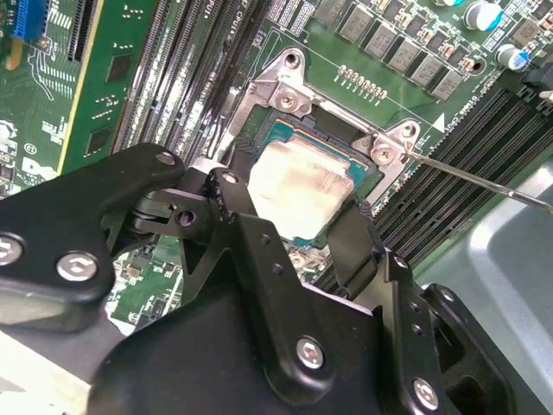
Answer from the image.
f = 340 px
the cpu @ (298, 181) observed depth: 147 millimetres.
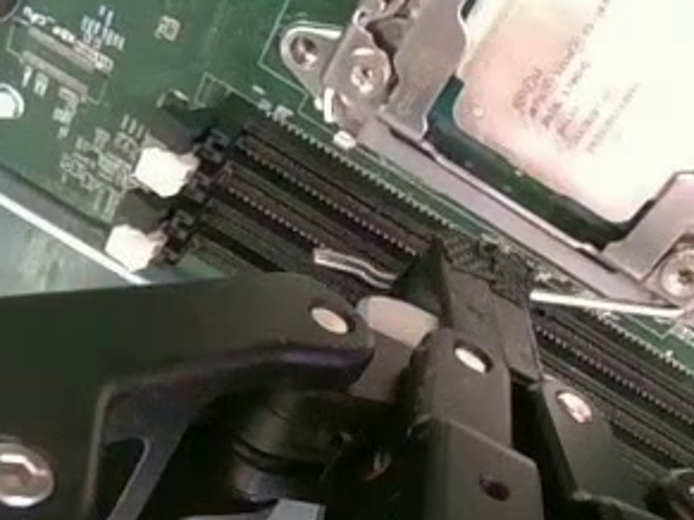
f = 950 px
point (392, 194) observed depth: 190 millimetres.
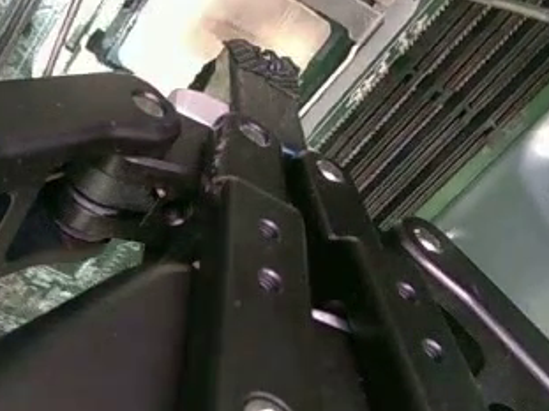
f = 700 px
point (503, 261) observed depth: 199 millimetres.
